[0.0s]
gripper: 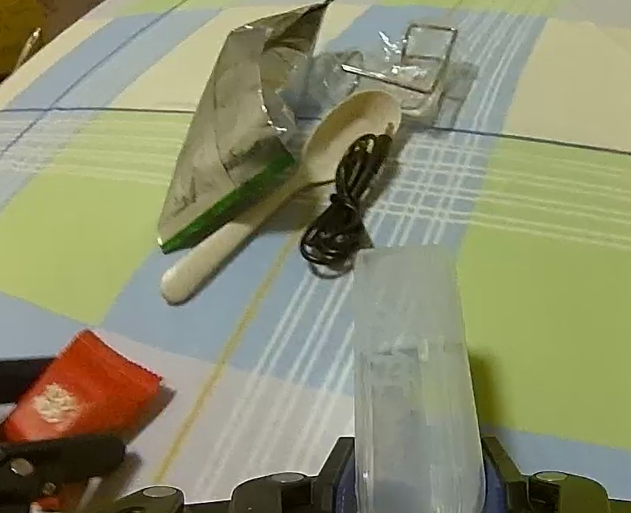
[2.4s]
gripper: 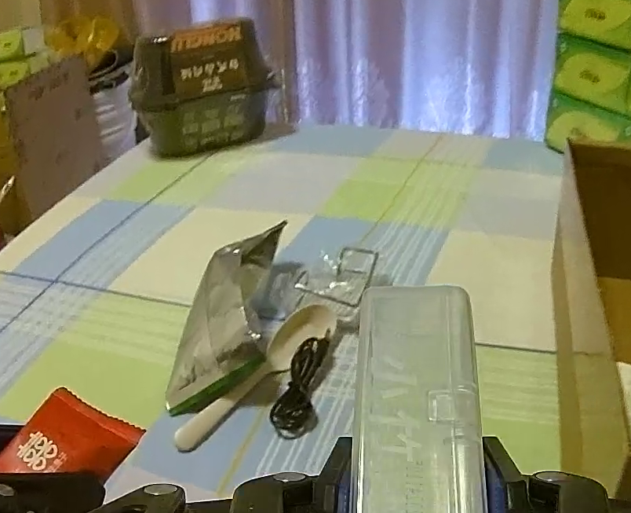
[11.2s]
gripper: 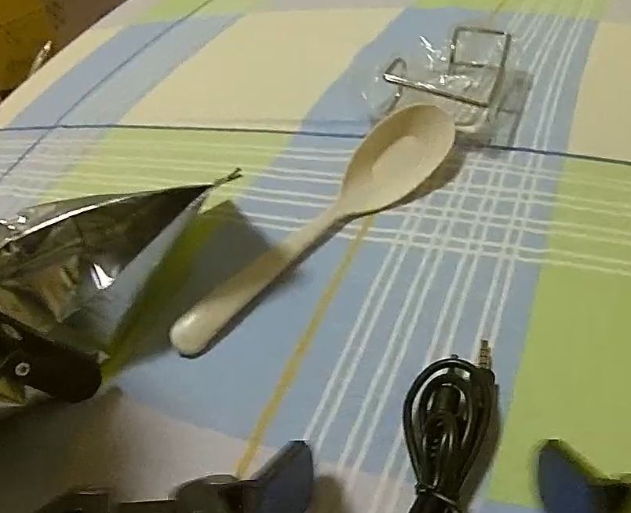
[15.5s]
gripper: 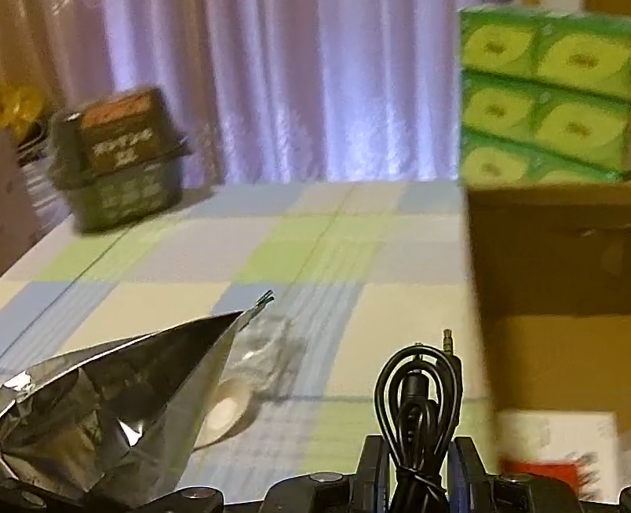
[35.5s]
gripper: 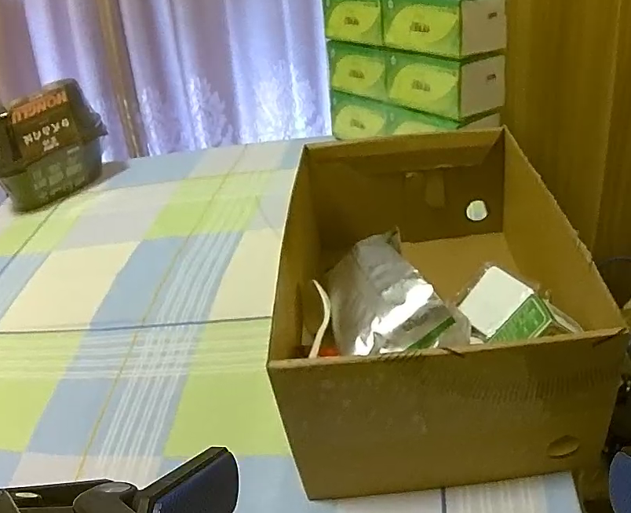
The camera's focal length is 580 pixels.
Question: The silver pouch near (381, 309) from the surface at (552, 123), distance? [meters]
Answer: 0.678

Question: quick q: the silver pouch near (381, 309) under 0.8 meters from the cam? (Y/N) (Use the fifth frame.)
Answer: Y.

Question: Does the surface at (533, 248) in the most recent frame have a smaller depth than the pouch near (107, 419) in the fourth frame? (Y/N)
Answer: N.

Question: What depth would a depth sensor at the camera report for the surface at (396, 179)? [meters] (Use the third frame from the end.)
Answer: 0.263

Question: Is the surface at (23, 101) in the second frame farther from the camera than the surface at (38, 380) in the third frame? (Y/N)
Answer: Y.

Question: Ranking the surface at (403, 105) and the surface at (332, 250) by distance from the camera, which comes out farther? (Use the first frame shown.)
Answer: surface at (403, 105)

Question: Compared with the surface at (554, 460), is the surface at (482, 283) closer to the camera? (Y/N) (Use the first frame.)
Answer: N.

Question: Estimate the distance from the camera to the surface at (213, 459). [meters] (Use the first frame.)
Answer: 0.200

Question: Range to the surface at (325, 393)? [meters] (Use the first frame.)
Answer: 0.210

